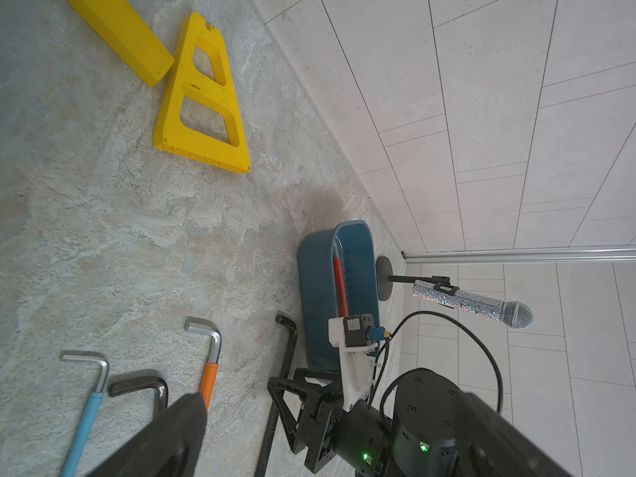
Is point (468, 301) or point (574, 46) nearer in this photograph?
point (574, 46)

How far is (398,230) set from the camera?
32.25 inches

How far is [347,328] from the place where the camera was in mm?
290

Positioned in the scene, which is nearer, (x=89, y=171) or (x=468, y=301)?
(x=89, y=171)

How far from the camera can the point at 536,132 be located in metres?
0.44

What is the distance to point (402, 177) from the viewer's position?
606 mm

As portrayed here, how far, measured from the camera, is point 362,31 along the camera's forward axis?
1.205ft

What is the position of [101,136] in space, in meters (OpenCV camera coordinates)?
(-0.154, -0.068, 0.202)

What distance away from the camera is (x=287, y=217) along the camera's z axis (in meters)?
0.38

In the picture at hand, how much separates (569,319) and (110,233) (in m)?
0.99

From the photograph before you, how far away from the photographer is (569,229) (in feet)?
2.13

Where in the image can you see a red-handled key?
(340, 284)

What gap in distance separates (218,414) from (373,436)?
15.5cm

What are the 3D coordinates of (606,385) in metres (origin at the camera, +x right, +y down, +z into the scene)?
(0.708, 0.337, 0.603)

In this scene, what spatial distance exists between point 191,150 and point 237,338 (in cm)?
18.3

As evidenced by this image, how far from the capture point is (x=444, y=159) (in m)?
0.54

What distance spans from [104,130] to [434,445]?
33.0cm

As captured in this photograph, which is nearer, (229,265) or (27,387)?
(27,387)
